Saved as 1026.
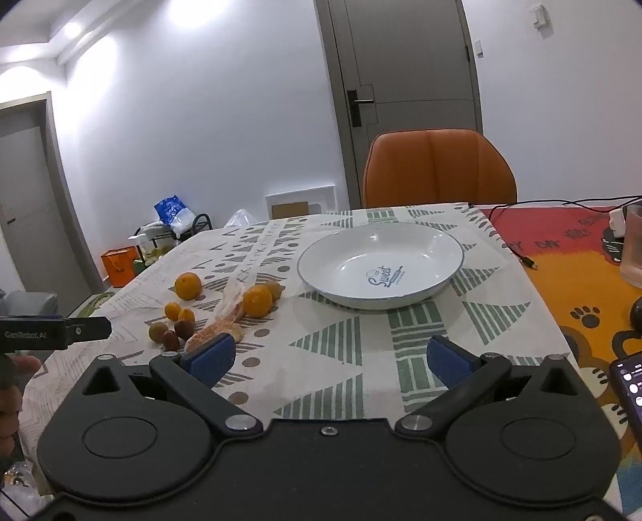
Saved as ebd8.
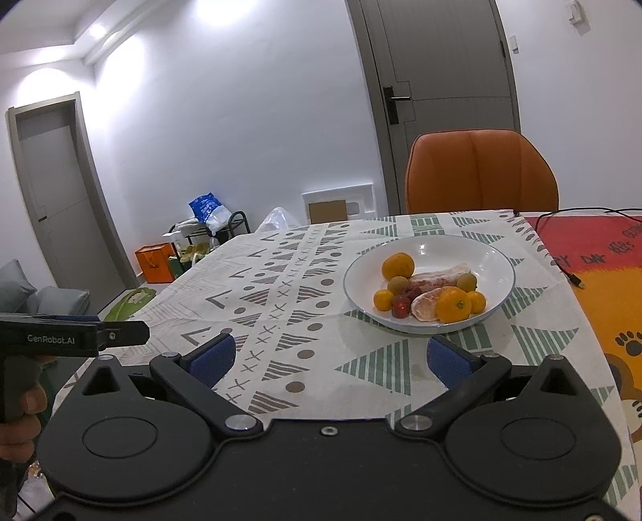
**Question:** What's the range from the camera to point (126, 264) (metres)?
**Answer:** 2.43 metres

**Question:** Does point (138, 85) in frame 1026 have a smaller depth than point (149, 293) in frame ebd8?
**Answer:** yep

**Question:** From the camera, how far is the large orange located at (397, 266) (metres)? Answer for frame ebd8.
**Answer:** 0.38 metres

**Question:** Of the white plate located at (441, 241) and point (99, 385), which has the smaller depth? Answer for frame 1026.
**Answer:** point (99, 385)

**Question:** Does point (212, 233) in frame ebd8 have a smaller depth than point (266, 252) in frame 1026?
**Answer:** nope

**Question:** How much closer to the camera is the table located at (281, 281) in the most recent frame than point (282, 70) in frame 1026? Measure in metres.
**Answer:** 1.07 metres

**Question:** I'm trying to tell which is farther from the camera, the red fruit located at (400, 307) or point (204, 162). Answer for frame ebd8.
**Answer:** point (204, 162)

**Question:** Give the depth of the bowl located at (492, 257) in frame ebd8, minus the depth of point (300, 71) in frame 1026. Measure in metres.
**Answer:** -1.18 metres

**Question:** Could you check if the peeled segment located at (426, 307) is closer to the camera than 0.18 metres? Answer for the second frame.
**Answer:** nope

